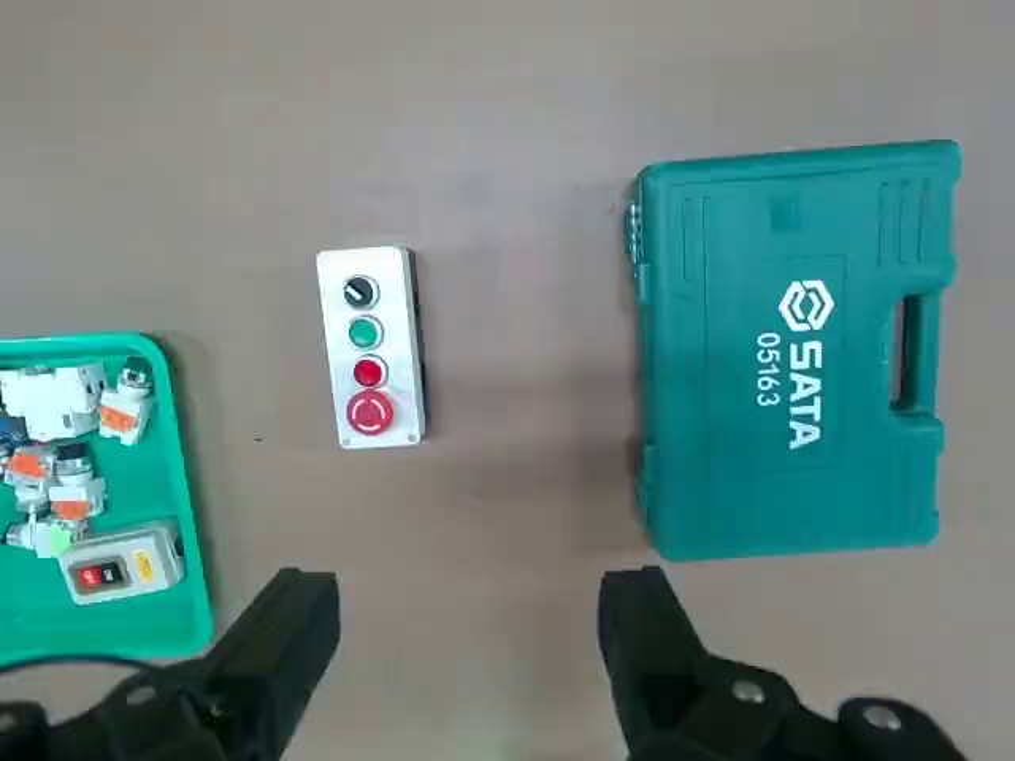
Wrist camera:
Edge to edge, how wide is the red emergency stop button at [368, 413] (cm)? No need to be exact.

approximately 4 centimetres

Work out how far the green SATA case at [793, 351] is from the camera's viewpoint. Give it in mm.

approximately 509 millimetres

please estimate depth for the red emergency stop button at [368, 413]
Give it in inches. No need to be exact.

approximately 20 inches

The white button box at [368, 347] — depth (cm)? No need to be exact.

approximately 51 centimetres

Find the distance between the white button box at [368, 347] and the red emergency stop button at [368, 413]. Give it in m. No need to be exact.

approximately 0.05 metres

